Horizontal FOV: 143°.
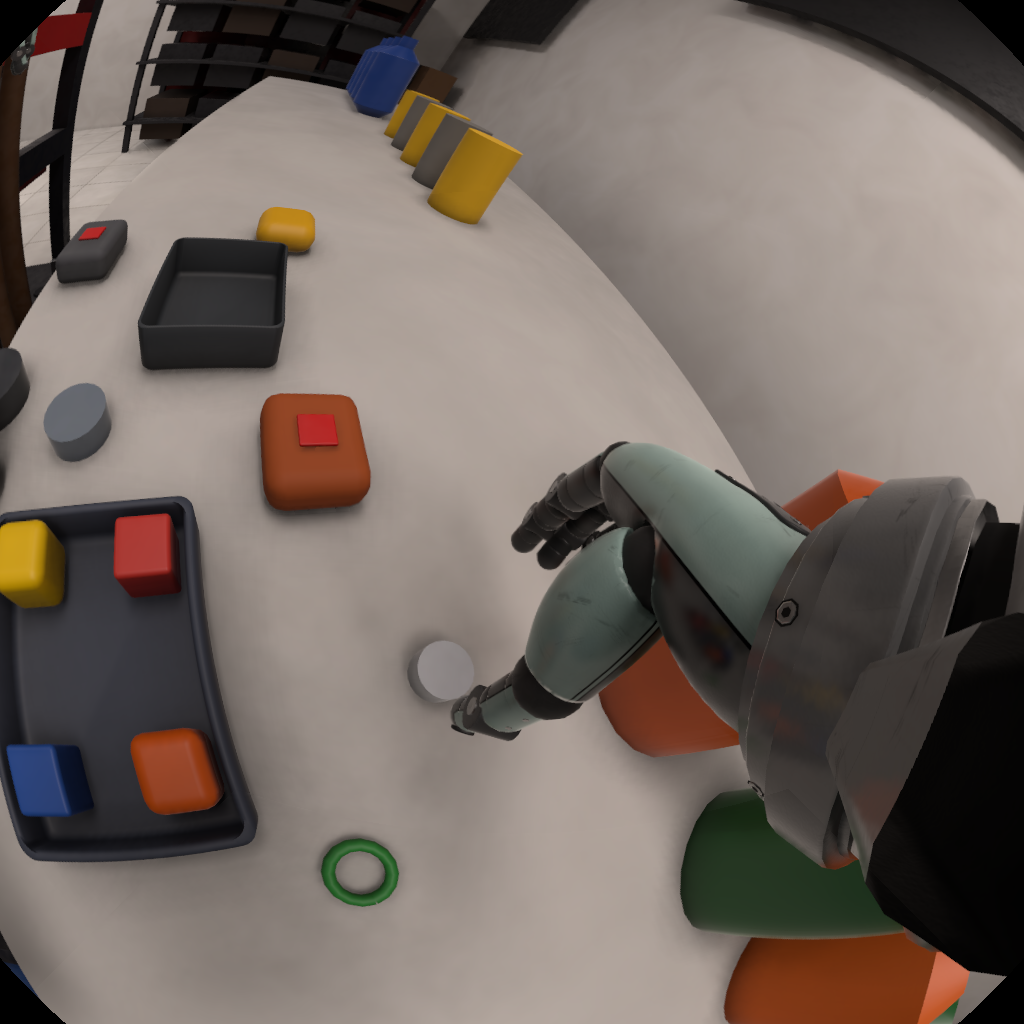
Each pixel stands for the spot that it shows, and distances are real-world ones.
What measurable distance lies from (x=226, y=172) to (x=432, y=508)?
2.282 ft

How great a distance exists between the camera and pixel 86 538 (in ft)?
0.47

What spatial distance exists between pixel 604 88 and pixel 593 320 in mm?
2202

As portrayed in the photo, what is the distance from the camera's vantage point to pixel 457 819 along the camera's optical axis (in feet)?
0.64

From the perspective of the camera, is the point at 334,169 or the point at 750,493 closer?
the point at 750,493

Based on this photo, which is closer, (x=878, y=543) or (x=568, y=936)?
(x=878, y=543)

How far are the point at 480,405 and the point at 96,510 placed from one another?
13.24 inches

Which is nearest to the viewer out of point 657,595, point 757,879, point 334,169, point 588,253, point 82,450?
point 657,595

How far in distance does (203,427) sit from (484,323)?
1.192ft

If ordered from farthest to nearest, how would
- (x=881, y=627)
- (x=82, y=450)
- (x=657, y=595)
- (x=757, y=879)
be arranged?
1. (x=757, y=879)
2. (x=82, y=450)
3. (x=657, y=595)
4. (x=881, y=627)

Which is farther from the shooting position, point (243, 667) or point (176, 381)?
point (176, 381)

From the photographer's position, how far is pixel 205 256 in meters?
0.26

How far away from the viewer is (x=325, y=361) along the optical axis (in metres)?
0.32

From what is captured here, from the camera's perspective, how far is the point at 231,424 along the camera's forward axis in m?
0.24

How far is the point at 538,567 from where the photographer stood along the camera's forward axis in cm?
33.0

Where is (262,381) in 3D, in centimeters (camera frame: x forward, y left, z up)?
(27.2, 19.8, 10.4)

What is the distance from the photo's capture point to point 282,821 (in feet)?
0.48

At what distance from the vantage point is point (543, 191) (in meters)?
1.89

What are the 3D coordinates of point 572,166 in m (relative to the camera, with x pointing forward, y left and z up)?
(1.693, -0.337, 1.924)

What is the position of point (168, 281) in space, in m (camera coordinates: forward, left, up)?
(0.238, 0.315, 0.211)

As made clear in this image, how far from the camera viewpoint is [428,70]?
210.3 centimetres

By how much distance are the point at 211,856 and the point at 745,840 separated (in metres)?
0.37

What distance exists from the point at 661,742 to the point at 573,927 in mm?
159
